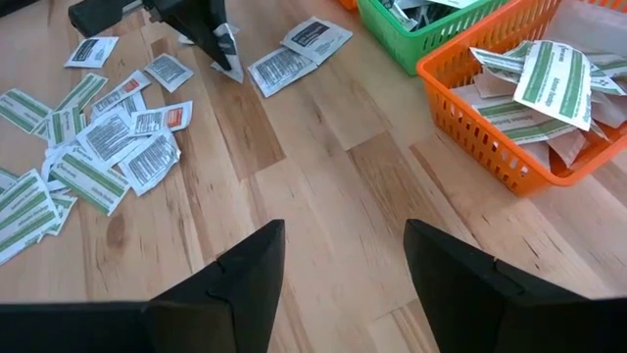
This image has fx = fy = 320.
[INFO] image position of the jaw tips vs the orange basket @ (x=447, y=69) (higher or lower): lower
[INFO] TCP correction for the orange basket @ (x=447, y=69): right 7.9 cm / up 4.8 cm
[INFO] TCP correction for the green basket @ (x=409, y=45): right 5.5 cm / up 6.4 cm
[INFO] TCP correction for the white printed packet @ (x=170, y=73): left 16.7 cm / up 4.0 cm
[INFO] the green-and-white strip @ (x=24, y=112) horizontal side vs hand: left
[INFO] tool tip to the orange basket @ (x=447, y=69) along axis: 13.8 cm
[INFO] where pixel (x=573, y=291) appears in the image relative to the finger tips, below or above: below
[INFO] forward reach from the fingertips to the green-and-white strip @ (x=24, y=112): 25.9 cm
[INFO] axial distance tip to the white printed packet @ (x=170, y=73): 25.4 cm
